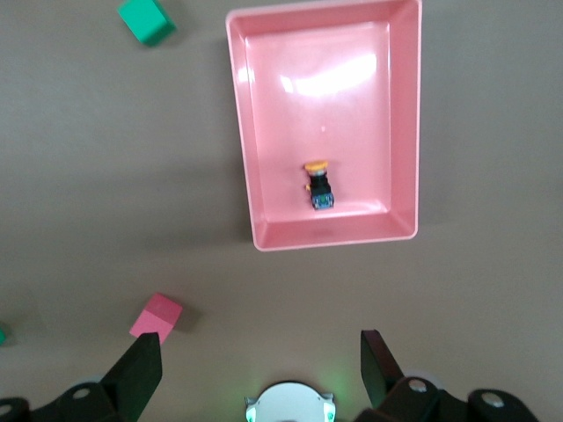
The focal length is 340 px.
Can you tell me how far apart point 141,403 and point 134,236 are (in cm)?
52.9

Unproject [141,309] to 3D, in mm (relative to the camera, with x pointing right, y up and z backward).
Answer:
(-277, -190, -660)

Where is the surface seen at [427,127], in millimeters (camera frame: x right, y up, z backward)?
(233, 138, -547)

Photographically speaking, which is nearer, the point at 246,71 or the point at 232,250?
the point at 246,71

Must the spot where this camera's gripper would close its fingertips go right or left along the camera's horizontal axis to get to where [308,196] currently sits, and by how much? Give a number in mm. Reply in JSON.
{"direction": "right", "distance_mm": 54}

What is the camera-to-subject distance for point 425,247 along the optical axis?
0.611 meters

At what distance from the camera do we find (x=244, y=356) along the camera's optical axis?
0.689 m

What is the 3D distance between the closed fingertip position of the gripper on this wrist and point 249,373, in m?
0.607

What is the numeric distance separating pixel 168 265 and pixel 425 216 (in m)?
0.471

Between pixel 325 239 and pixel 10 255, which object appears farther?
pixel 10 255

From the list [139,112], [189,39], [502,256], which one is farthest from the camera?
[502,256]

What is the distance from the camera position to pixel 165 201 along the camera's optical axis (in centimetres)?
59.2

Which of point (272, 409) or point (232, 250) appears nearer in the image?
point (232, 250)

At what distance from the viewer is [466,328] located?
662 millimetres

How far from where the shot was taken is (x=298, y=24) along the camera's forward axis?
0.478m

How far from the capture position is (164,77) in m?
0.531

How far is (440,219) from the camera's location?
59.4 centimetres

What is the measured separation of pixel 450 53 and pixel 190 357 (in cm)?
72.1

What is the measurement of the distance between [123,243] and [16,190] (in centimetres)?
20.2

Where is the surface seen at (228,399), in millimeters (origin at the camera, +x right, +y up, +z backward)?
(-118, -402, -725)

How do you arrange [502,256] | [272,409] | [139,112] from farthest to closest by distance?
[272,409] > [502,256] > [139,112]

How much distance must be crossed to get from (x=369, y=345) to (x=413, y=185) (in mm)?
395

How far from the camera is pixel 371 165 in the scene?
568mm

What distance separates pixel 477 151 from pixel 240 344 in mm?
559

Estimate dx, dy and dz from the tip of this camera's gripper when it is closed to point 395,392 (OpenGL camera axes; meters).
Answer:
(0.045, 0.005, 0.061)

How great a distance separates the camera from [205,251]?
2.034 feet

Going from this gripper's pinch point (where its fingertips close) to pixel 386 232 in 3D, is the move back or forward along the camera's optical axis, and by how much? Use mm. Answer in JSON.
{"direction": "forward", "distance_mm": 359}
